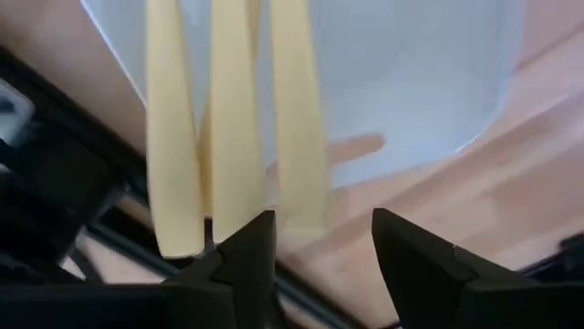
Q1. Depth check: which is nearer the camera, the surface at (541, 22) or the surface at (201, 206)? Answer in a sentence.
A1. The closer one is the surface at (201, 206).

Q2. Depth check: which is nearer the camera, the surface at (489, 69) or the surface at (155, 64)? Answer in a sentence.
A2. The closer one is the surface at (155, 64).

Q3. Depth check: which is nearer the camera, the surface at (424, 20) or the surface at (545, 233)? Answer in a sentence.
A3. The closer one is the surface at (424, 20).

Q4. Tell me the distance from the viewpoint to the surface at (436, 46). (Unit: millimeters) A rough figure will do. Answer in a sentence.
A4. The camera is 167 millimetres from the surface at (436, 46).

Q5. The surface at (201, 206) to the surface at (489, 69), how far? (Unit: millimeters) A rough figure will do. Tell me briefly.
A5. Just about 184 millimetres.

